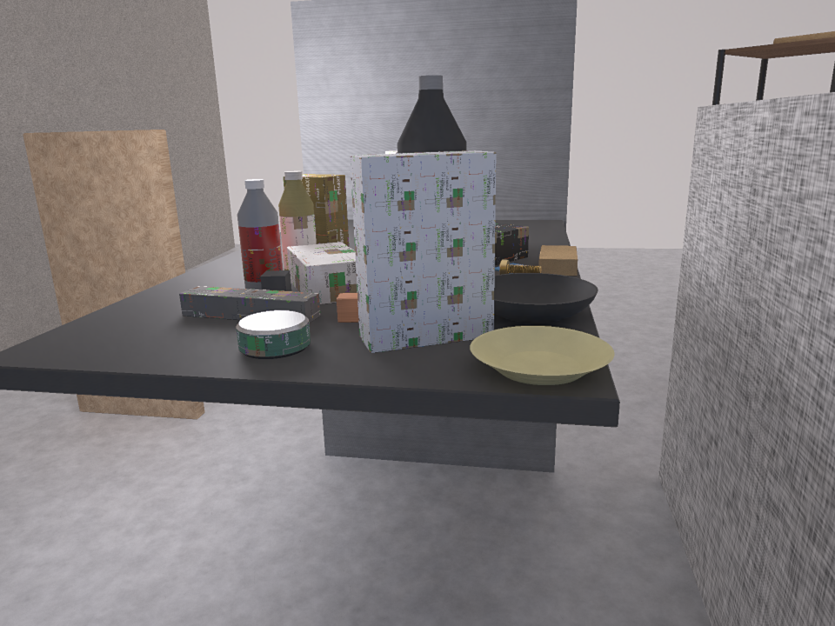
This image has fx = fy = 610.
Compute the norm of the vector from the bowl located at <540, 294> to the bottle located at <258, 235>.

About 45.2 cm

How far does the bottle located at <258, 235> lie from the point of view of this shot?

About 96.8 cm

I need to know: is the bowl located at <540, 294> over 50 cm from the camera? Write 1 for yes and 0 for no.

1

Estimate the camera's range to the box located at <558, 260>.

About 104.0 cm

Distance, pixel <511, 189> to pixel <611, 522>?

About 94.5 cm

Tell me the distance from the viewpoint to pixel <662, 409>.

About 227.9 cm

